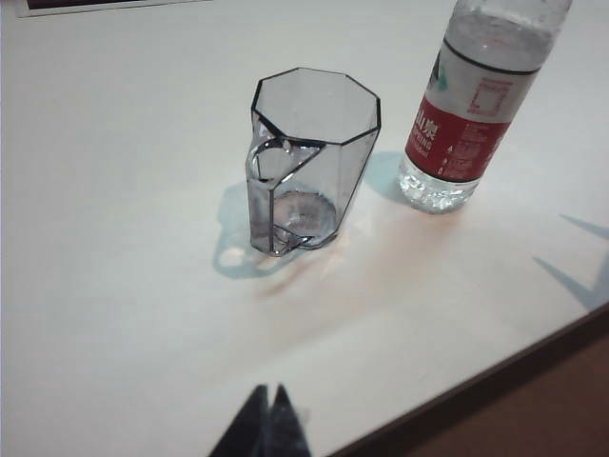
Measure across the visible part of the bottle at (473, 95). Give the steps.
True span ≈ 6.2 cm
Endpoints: (430, 76), (515, 113)
Span in pixels = √((515 - 430)² + (113 - 76)²) = 93 px
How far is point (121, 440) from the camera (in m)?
0.223
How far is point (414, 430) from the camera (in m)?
0.248
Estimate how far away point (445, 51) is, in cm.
28.3
